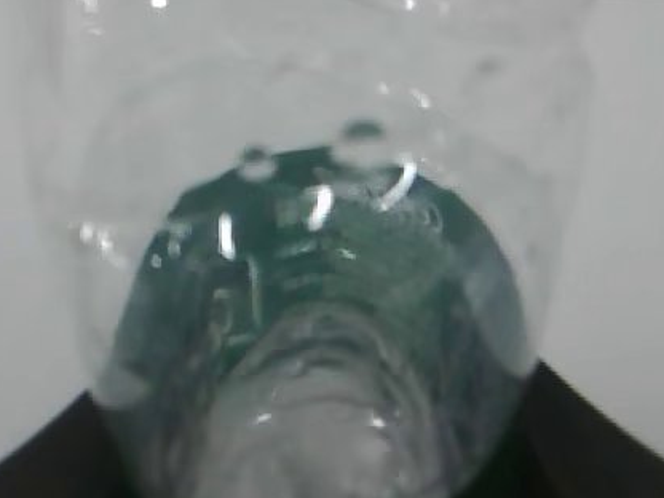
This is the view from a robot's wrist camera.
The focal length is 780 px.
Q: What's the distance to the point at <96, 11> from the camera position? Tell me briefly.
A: About 34.7 cm.
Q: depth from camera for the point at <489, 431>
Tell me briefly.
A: About 9.4 cm.
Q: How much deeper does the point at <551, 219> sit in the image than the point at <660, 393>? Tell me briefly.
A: About 4.8 cm.
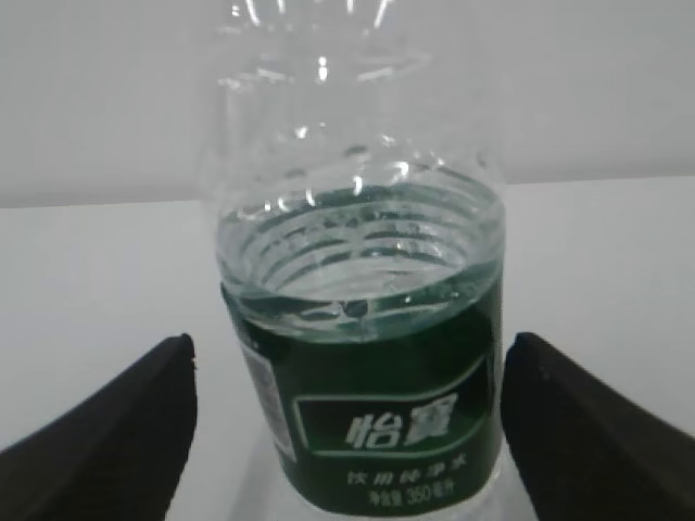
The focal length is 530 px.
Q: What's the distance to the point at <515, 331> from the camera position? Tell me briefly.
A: About 20.8 cm.
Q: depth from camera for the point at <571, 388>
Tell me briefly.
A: About 9.1 cm.
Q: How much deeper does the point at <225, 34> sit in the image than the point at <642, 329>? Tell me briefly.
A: About 10.4 cm.
